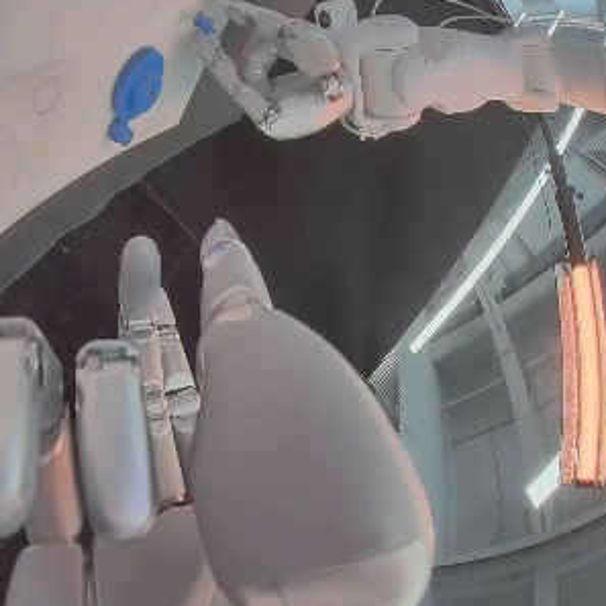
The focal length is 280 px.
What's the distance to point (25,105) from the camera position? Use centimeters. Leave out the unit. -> 9.9
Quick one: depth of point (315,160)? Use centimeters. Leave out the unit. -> 87.6
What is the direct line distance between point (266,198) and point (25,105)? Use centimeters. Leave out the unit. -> 82.8
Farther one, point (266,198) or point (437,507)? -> point (437,507)
